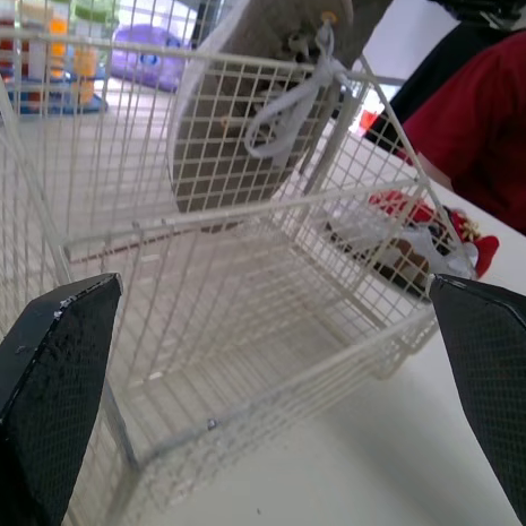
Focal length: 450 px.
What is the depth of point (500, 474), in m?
0.076
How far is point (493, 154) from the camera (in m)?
0.889
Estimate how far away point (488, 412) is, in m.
0.079
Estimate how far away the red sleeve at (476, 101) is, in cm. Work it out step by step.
True span ≈ 14.3 cm
Edge pixels: (452, 77), (503, 128)
Span in the image = √((503 − 452)² + (128 − 77)²) = 72 px
Depth = focal length × true span / span in the image = 450 × 14.3 / 72 = 89.4 cm
